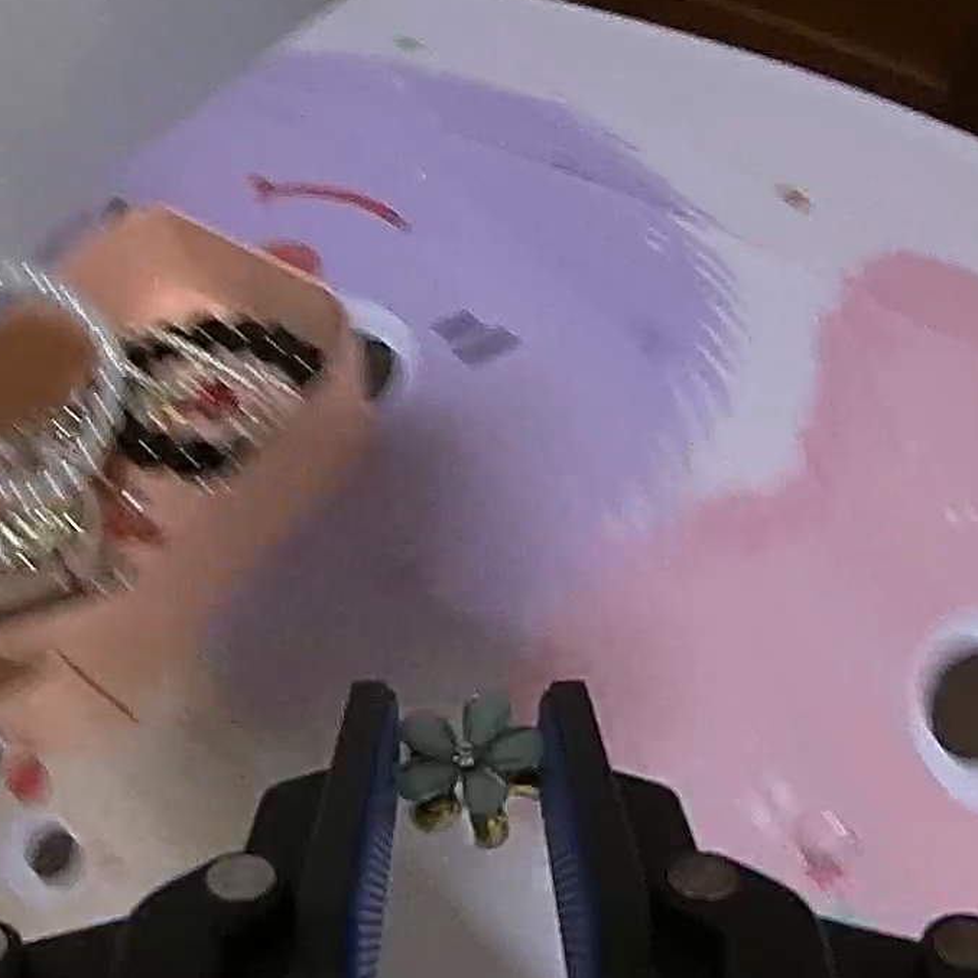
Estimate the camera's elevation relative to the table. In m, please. about 0.248 m
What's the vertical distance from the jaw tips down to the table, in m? about 0.120 m
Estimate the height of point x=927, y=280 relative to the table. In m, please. about 0.000 m
